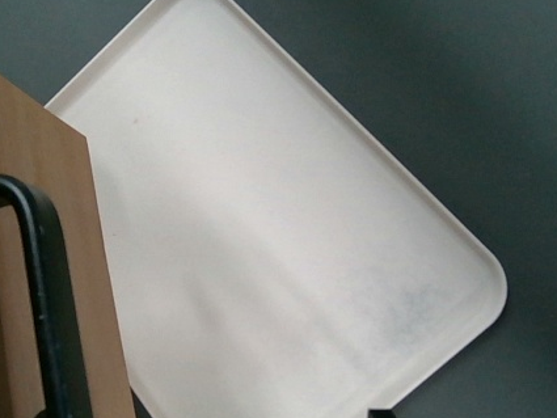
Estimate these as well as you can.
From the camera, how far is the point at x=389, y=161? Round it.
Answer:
39 cm, roughly.
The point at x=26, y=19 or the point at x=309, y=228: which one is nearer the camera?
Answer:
The nearer one is the point at x=309, y=228.
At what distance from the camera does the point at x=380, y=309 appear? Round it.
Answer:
Maybe 37 cm.
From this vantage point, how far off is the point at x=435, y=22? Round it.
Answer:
It's about 41 cm away.
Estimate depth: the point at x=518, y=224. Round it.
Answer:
It's roughly 37 cm from the lens.
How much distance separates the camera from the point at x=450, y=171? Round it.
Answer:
Roughly 38 cm from the viewpoint.
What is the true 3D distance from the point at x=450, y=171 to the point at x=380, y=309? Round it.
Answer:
roughly 11 cm
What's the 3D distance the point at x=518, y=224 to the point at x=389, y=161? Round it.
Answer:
I get 10 cm.
